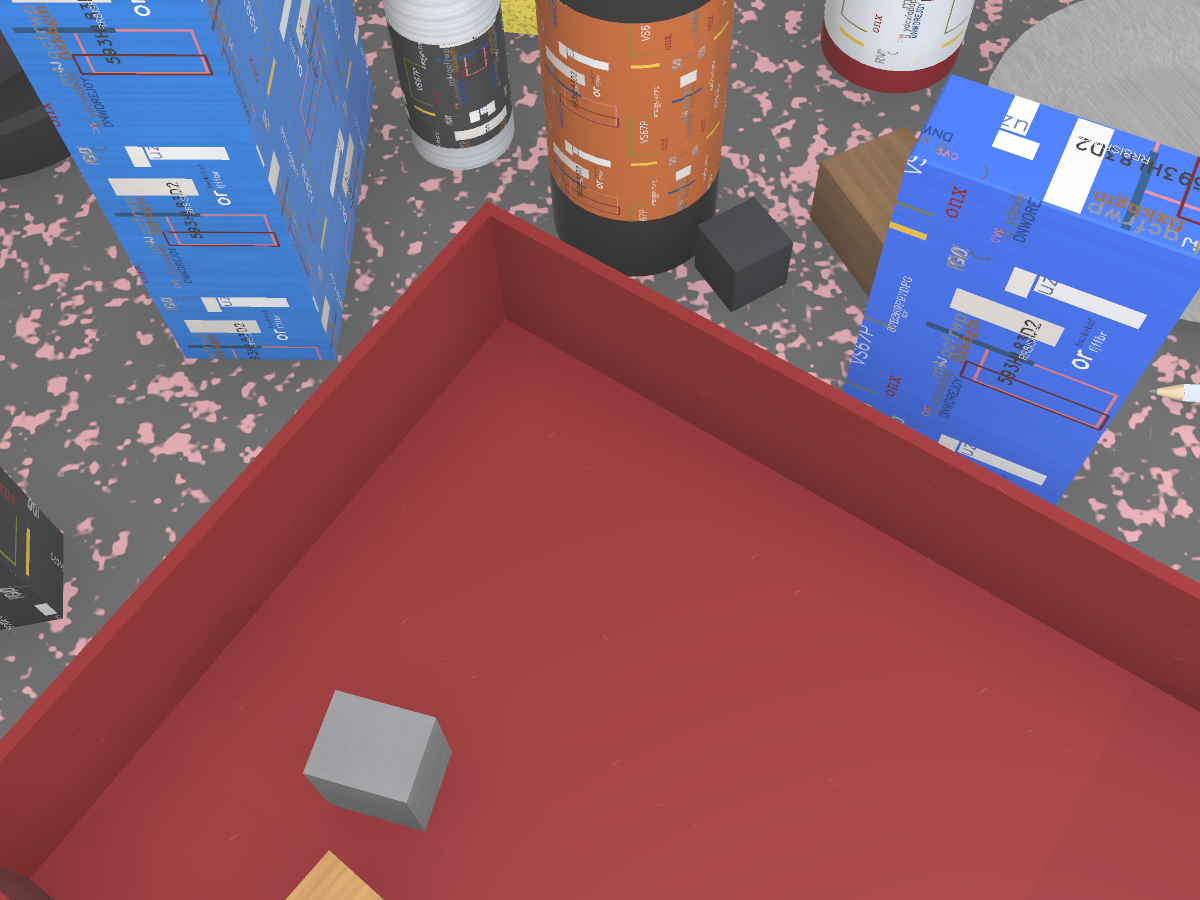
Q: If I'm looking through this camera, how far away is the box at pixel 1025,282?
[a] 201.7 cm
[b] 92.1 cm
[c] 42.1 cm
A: [c]
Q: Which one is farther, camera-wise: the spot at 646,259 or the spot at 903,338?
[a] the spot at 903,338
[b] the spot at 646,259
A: [b]
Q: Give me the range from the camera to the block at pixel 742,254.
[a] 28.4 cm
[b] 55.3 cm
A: [b]
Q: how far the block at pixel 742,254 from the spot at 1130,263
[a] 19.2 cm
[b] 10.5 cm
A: [a]
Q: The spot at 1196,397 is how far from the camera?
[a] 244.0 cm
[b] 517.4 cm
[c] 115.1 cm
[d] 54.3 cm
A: [d]
